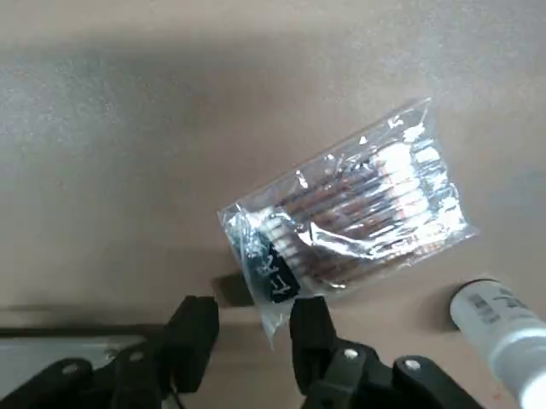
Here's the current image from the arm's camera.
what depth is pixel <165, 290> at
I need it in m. around 0.179 meters
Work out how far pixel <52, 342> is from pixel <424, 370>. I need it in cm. around 18.8 centimeters
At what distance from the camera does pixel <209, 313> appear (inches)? around 5.0 inches
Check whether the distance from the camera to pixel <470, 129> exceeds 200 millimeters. no
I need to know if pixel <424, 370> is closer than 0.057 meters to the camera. no
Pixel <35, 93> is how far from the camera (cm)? around 14.3 centimeters
